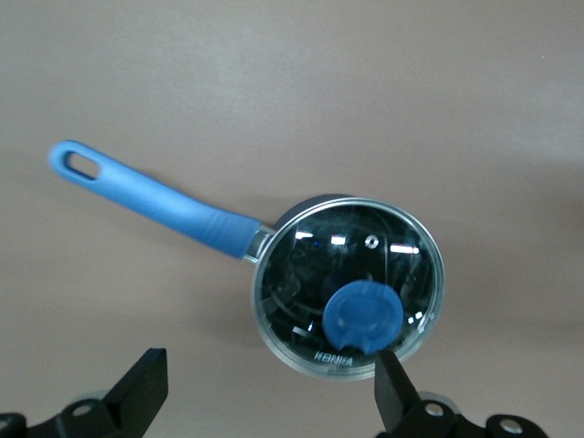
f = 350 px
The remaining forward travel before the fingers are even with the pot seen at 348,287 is 94mm.
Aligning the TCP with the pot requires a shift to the right.
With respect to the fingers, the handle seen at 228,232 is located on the left.
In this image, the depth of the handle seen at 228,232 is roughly 295mm.
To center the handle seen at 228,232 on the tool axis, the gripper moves 45mm left and 43mm up.
